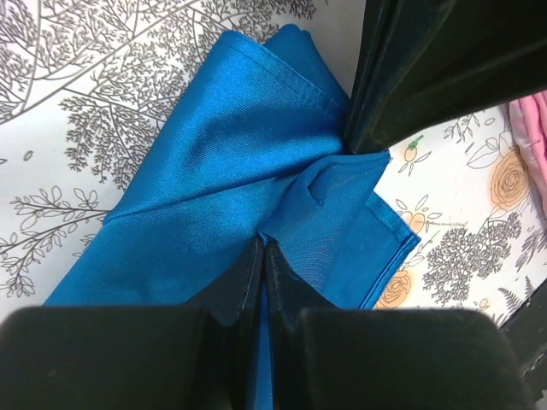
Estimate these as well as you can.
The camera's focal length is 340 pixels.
[INFO] camera-to-pixel (355, 17) distance: 14 centimetres
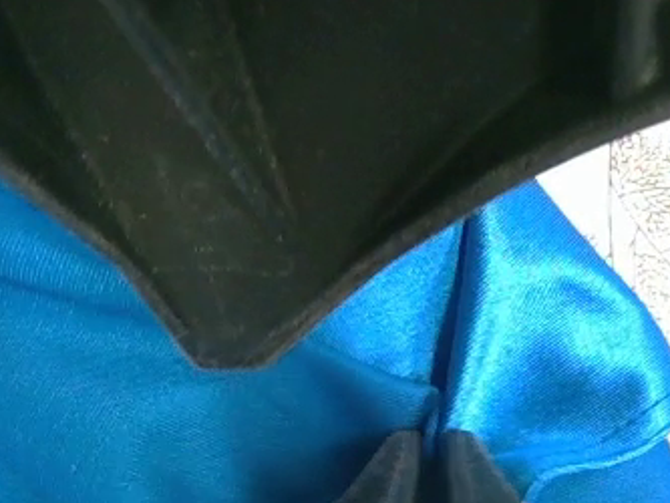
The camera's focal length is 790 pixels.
[INFO] camera-to-pixel (646, 339) distance: 15 centimetres
